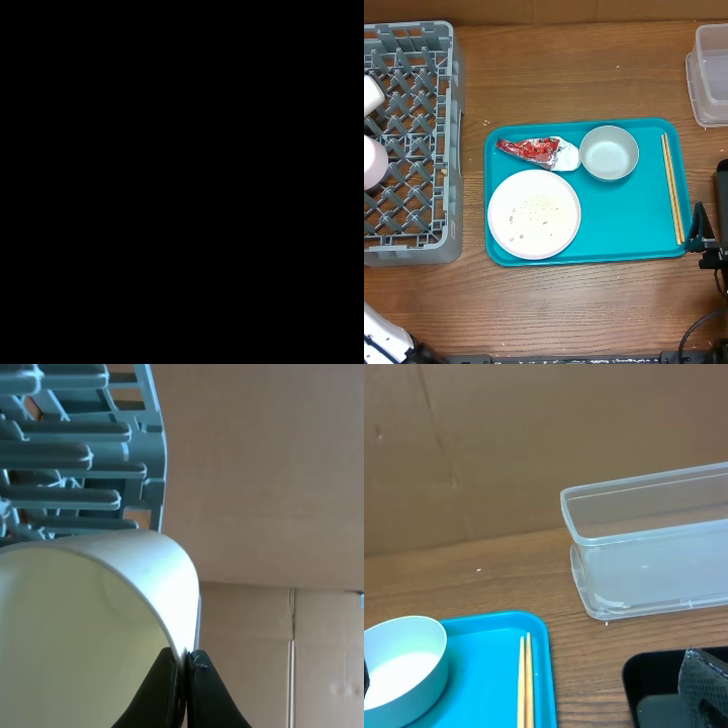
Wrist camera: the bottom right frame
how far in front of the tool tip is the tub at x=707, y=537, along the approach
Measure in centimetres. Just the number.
23.3
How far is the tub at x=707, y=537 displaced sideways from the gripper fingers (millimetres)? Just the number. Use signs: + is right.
186
